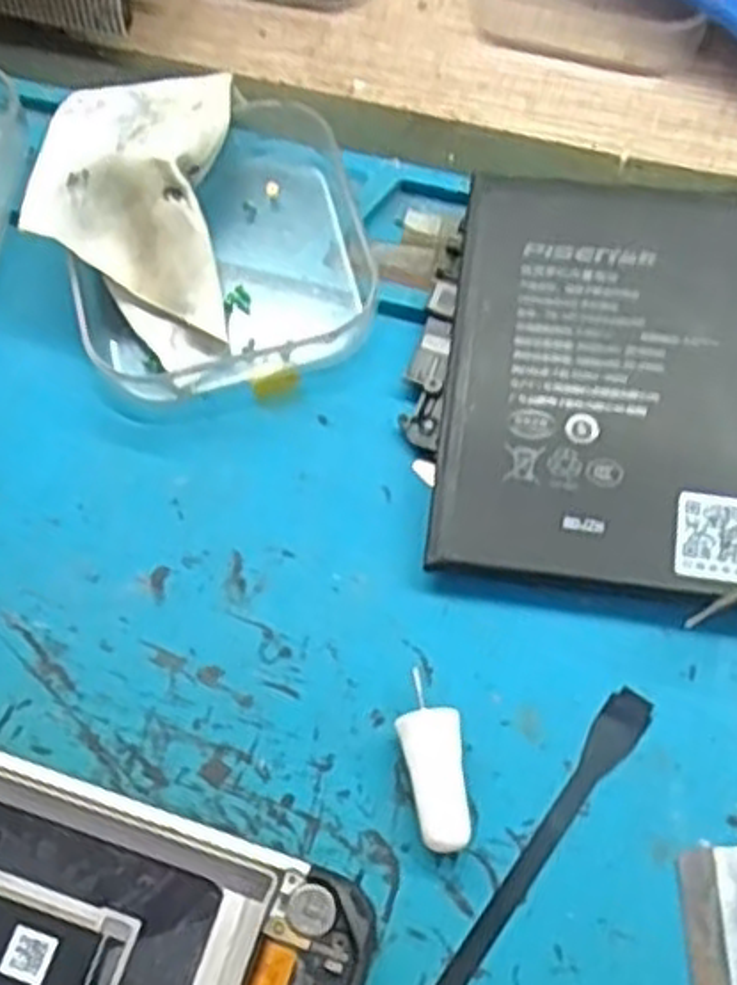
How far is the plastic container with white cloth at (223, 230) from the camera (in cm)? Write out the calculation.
Edges: (19, 228), (364, 228)
True span parallel to the image plane ≈ 7.4 cm
Span in the image = 364 − 19 = 345 px
Focal length ≈ 1060 px
Distance from the camera = focal length × true span ÷ span in the image = 1060 × 7.4 ÷ 345 = 22.7 cm
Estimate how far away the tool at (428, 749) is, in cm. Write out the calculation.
Edges: (413, 666), (457, 853)
True span parallel to the image plane ≈ 3.3 cm
Span in the image = √((457 − 413)² + (853 − 666)²) = 192 px
Distance from the camera = focal length × true span ÷ span in the image = 1060 × 3.3 ÷ 192 = 18.2 cm
